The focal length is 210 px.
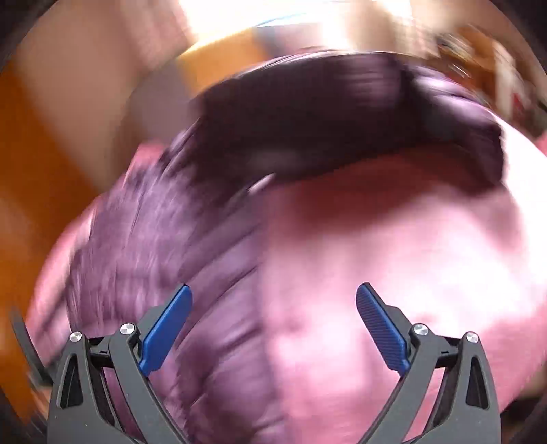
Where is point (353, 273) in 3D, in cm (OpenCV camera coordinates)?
(5.9, 3.3, 14.3)

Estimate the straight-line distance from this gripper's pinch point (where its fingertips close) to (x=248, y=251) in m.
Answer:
0.073

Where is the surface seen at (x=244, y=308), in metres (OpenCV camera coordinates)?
(-0.023, 0.065, 0.159)

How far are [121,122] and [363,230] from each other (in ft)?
5.438

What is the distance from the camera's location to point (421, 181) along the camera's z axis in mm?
168

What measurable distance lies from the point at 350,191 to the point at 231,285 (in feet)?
0.477

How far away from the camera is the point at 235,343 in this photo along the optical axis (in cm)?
14.3

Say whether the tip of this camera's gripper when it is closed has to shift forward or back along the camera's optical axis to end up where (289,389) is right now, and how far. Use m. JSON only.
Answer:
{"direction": "back", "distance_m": 0.022}

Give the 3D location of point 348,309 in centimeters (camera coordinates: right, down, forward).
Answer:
(5.1, 5.5, 12.8)

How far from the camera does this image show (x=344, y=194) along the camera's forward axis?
0.197 meters

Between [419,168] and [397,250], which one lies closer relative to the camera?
[397,250]

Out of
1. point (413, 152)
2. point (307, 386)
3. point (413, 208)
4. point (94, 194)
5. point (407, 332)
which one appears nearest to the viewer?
point (407, 332)

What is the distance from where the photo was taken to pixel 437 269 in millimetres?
114

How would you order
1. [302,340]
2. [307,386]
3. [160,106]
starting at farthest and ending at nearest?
[160,106] > [302,340] > [307,386]

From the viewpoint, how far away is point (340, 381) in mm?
99

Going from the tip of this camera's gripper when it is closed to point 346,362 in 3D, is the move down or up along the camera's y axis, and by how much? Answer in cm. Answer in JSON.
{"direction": "down", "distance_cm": 4.8}

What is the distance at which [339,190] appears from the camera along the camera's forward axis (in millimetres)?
204

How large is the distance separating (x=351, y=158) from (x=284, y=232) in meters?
0.120

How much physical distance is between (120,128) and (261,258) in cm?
161.6

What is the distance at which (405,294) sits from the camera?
116 mm

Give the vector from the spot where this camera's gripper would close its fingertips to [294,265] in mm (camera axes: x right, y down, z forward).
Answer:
(16, -7, 39)

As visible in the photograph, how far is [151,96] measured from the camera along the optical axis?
2.784ft

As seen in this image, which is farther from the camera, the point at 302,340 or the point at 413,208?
the point at 413,208

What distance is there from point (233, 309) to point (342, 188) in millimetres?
156

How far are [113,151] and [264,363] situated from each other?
177.0 centimetres

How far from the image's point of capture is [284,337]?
13.2 cm
